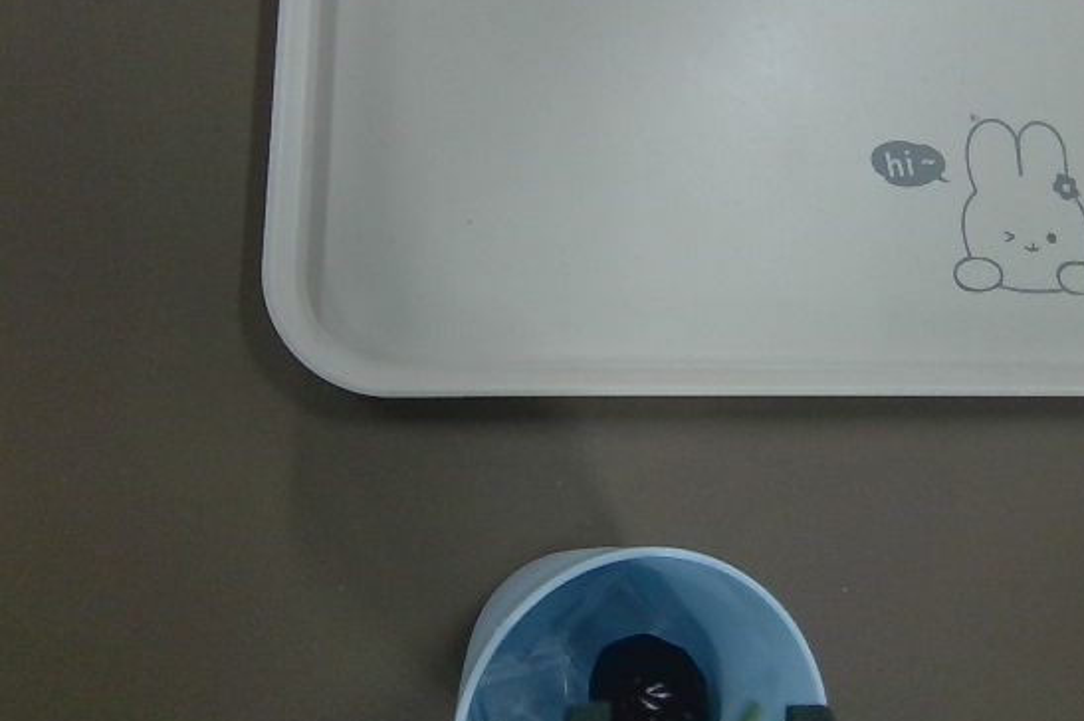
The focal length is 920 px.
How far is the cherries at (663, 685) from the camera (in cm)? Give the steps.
Physical size ≈ 3.0 cm
Edge pixels: (591, 685), (706, 685)
Size in pixels = 706 - 591 = 115 px
Distance from the camera = focal length * physical size / size in pixels = 920 * 3.0 / 115 = 24.0 cm
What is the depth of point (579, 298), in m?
0.277
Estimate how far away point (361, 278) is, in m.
0.261
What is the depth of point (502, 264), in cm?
27.3
